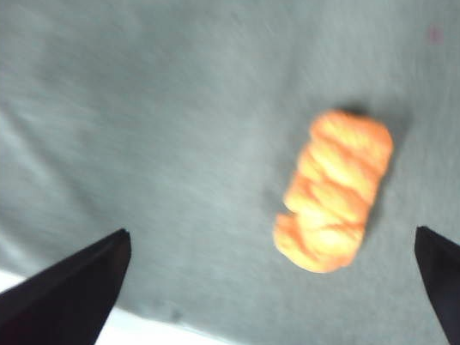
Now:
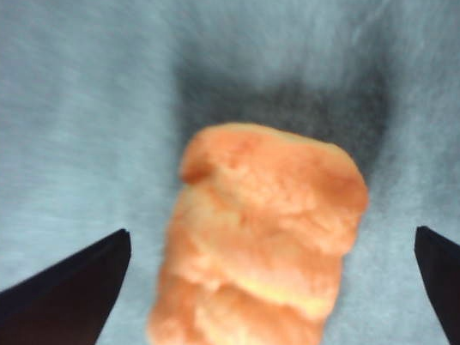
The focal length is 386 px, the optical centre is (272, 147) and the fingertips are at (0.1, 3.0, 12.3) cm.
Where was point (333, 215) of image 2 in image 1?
[377, 150]
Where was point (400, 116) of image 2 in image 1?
[416, 125]
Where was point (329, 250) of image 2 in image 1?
[373, 165]
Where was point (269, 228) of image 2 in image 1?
[348, 153]
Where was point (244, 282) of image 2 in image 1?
[335, 177]
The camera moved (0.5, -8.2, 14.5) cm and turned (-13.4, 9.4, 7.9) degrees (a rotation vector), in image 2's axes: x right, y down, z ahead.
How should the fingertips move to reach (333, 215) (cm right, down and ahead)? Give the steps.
Match in image 1: (377, 150)
Lens distortion: small
Without the rotation = (377, 150) rotated by (13.4, -9.4, -7.9) degrees = (306, 49)
Parallax in y = 49 - 215 = -166 px
Pixels from centre = 49 - 147 = -98 px
Depth = (focal length × move down - pixels from centre × move ahead) / parallax = (386 × (-8.2) - (-98) × 14.5) / (-166) = (-3165.2 - (-1421)) / (-166) = -1744.2 / (-166) = 10.5 cm
Right of the camera = (x - centre x) × depth / focal length = (333 - 272) × 10.5 / 386 = 1.7 cm
Down from the camera = (y - centre y) × depth / focal length = (215 - 147) × 10.5 / 386 = 1.8 cm
Offset = (right, down, depth) - fingertips = (1.7, 1.8, 10.5) - (0.1, 3.0, 12.3) = (1.6, -1.2, -1.8) cm
Is that point where the fingertips would close? maybe
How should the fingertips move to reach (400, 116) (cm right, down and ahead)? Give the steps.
Match in image 1: (416, 125)
Lens distortion: small
Without the rotation = (416, 125) rotated by (13.4, -9.4, -7.9) degrees = (342, 19)
Parallax in y = 19 - 116 = -97 px
Pixels from centre = 19 - 147 = -128 px
Depth = (focal length × move down - pixels from centre × move ahead) / parallax = (386 × (-8.2) - (-128) × 14.5) / (-97) = (-3165.2 - (-1856)) / (-97) = -1309.2 / (-97) = 13.5 cm
Right of the camera = (x - centre x) × depth / focal length = (400 - 272) × 13.5 / 386 = 4.5 cm
Down from the camera = (y - centre y) × depth / focal length = (116 - 147) × 13.5 / 386 = -1.1 cm
Offset = (right, down, depth) - fingertips = (4.5, -1.1, 13.5) - (0.1, 3.0, 12.3) = (4.4, -4.1, 1.2) cm
Is that point where the fingertips would close? no
